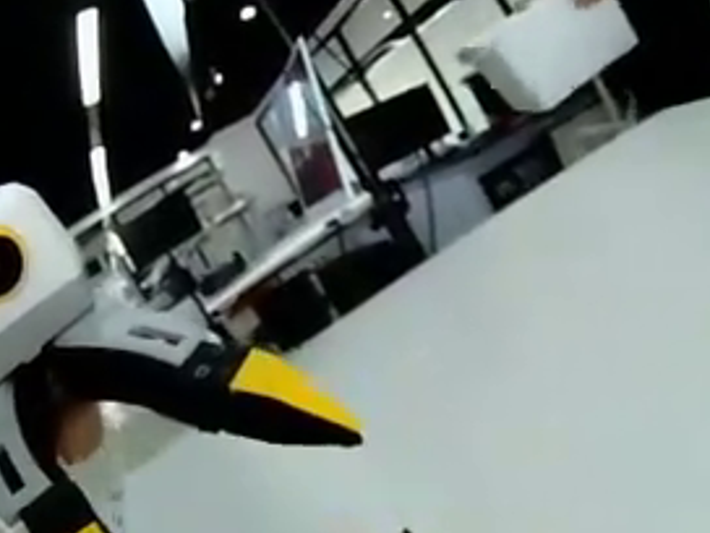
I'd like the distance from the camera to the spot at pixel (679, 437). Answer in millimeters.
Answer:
188 millimeters
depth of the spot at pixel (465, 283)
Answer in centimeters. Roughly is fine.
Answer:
53 centimeters
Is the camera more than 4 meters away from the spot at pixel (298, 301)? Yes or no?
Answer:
No
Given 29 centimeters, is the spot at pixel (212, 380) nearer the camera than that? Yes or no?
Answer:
Yes
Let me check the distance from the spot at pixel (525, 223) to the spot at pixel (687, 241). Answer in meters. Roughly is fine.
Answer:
0.28 meters
